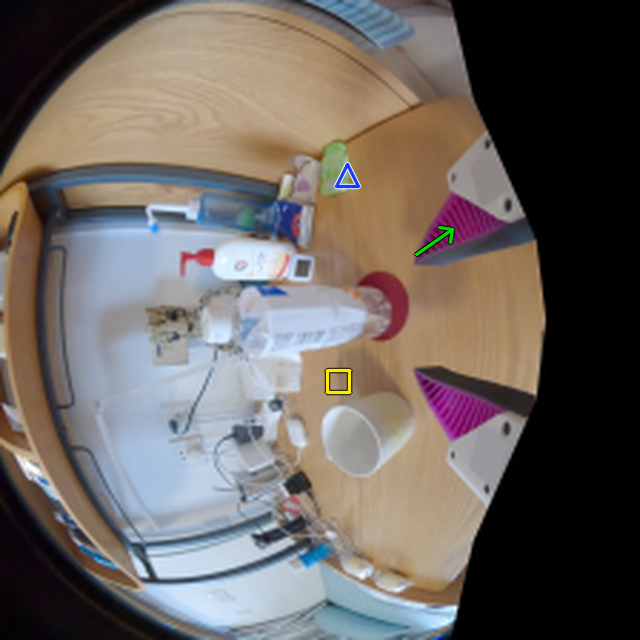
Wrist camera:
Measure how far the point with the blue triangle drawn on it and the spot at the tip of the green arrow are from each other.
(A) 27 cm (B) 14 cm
A
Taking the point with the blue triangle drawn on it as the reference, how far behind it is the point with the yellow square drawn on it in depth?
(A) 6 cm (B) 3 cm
A
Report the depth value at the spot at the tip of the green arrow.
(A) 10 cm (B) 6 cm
A
